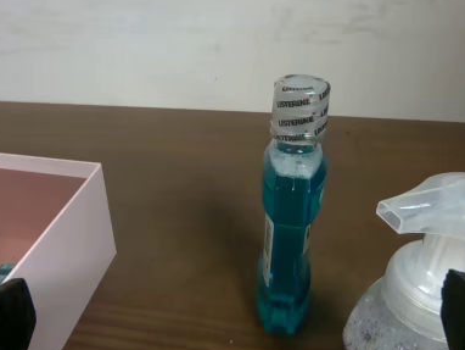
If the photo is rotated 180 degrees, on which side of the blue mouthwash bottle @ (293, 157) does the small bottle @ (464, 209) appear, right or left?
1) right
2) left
2)
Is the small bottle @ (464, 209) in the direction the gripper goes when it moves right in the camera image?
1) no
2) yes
2)
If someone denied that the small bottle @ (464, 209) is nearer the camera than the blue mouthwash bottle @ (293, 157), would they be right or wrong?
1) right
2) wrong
2)
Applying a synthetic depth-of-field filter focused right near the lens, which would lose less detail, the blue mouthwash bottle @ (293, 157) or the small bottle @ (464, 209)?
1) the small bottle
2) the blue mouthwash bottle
1)
